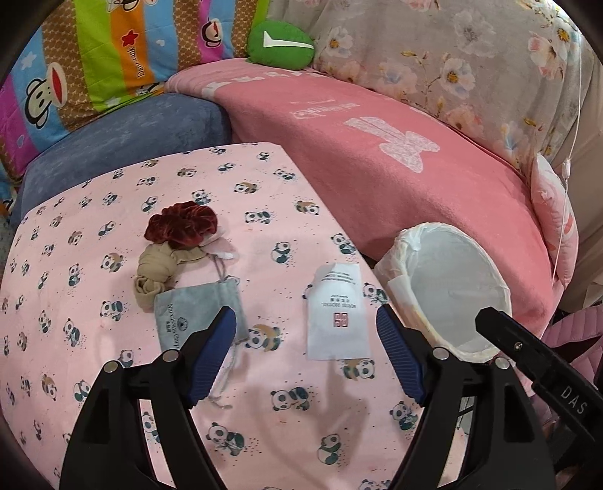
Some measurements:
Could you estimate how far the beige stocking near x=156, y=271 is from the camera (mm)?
~191 millimetres.
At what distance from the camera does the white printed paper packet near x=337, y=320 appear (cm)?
~23.4 centimetres.
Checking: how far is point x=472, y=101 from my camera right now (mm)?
~605 millimetres.
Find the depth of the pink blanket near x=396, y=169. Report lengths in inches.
~15.8 inches.
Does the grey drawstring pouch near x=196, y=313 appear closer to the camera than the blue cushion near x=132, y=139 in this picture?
Yes.
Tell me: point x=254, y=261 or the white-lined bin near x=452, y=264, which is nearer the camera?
Point x=254, y=261.
